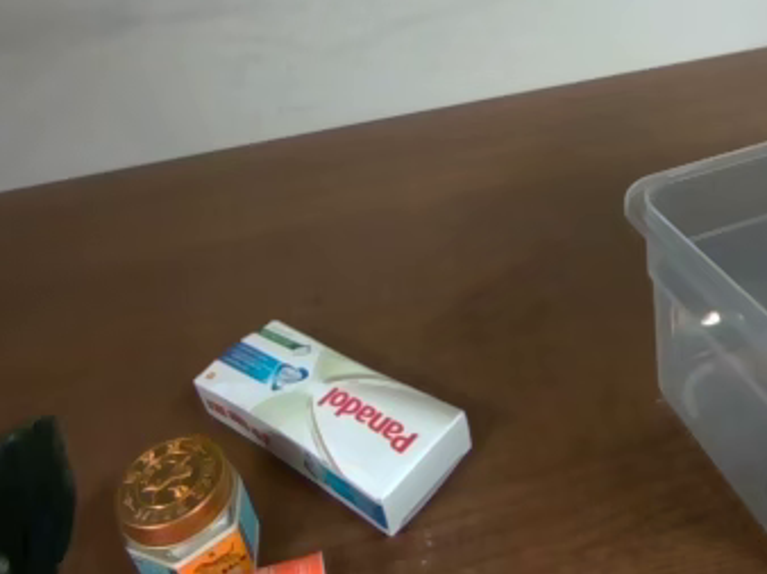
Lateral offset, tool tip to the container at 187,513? Left 0.079 m
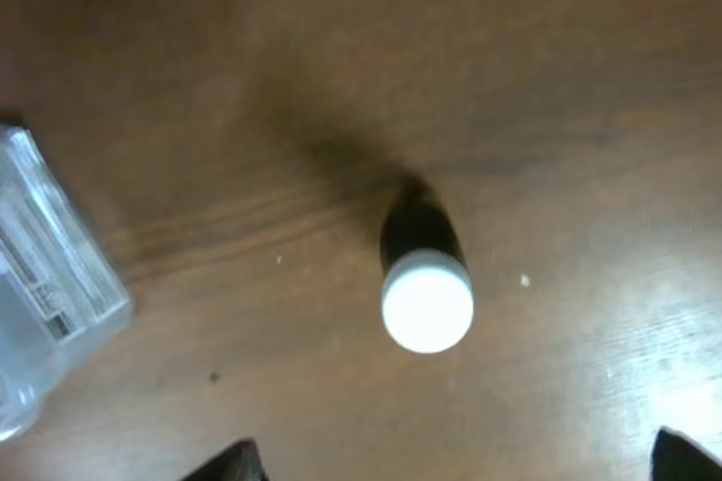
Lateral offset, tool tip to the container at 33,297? Left 0.171 m
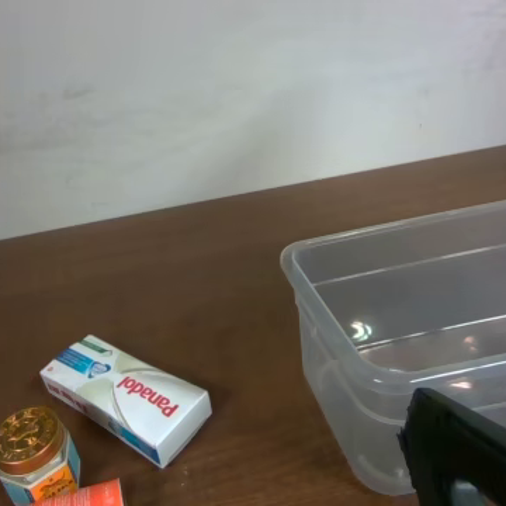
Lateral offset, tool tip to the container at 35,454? Left 0.080 m
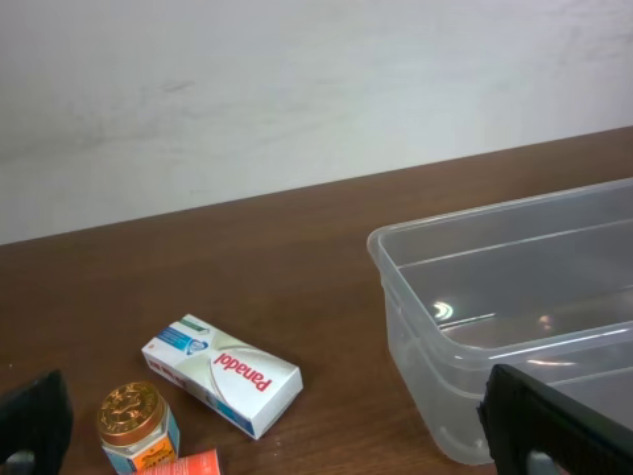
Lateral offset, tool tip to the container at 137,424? Left 0.080 m
